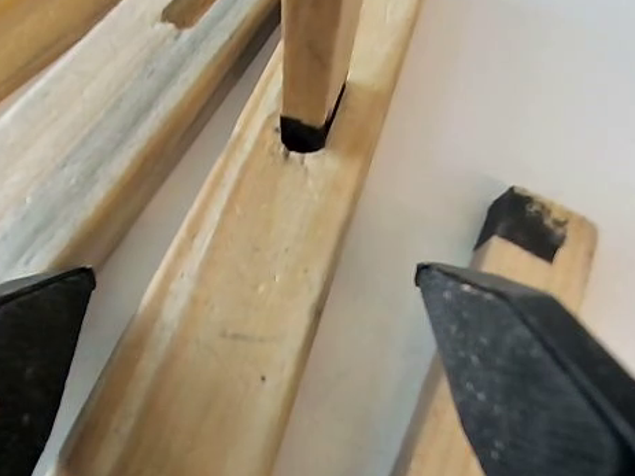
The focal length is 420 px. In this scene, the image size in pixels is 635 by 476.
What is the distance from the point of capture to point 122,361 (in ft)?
0.271

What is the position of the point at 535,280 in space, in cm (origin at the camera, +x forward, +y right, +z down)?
(12.0, 5.8, 1.2)

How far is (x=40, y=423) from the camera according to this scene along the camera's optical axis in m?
0.069

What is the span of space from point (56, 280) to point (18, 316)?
0.011m

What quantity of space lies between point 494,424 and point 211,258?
64 mm

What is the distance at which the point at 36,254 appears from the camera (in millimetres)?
89

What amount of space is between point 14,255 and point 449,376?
0.319 feet

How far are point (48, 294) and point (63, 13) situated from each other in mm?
117

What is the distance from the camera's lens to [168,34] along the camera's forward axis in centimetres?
12.7

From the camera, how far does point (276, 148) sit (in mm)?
110

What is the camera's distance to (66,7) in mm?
138

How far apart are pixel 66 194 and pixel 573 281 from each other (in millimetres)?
134

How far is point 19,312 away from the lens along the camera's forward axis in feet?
0.214

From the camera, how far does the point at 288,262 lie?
0.321ft

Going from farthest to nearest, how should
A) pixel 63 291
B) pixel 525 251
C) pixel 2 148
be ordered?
pixel 525 251 > pixel 2 148 > pixel 63 291

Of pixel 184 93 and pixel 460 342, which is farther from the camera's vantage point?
pixel 184 93

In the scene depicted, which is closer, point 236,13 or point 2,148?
point 2,148

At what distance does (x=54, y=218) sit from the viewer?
0.306 ft

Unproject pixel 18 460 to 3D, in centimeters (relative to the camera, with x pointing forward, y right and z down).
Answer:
(6.2, -4.9, 3.7)

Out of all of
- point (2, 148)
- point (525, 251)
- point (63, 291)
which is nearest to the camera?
point (63, 291)

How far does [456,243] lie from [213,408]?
92 mm

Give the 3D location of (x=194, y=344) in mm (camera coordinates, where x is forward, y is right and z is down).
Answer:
(86, -27, 23)

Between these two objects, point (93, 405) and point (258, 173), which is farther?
point (258, 173)
